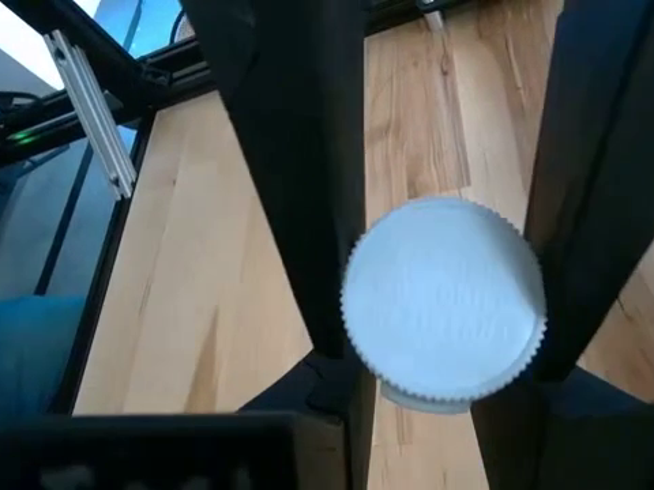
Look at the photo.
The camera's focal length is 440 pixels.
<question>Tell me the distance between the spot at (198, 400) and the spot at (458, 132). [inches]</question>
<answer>My estimate is 10.0 inches.</answer>
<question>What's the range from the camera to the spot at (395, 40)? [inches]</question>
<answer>That's 14.6 inches.</answer>
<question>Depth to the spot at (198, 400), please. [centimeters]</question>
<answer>Depth: 30.5 centimeters.</answer>
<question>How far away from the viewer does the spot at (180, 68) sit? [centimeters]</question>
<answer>Roughly 48.4 centimeters.</answer>
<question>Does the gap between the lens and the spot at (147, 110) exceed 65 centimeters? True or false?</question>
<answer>false</answer>
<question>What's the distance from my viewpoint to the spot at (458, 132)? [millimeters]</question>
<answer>Estimated at 301 millimeters.</answer>
